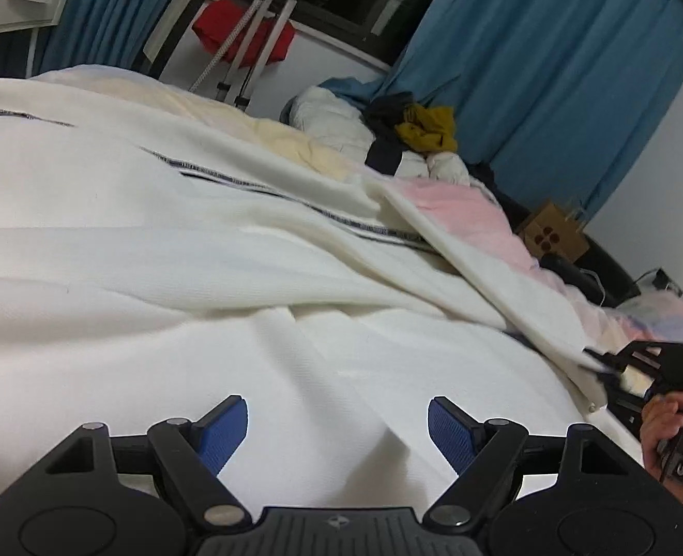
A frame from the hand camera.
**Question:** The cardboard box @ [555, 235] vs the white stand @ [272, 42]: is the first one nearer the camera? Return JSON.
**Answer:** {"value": false}

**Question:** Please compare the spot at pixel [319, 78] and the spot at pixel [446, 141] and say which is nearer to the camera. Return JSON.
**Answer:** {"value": "spot at pixel [446, 141]"}

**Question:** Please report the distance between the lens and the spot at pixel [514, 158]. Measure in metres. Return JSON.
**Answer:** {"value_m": 1.64}

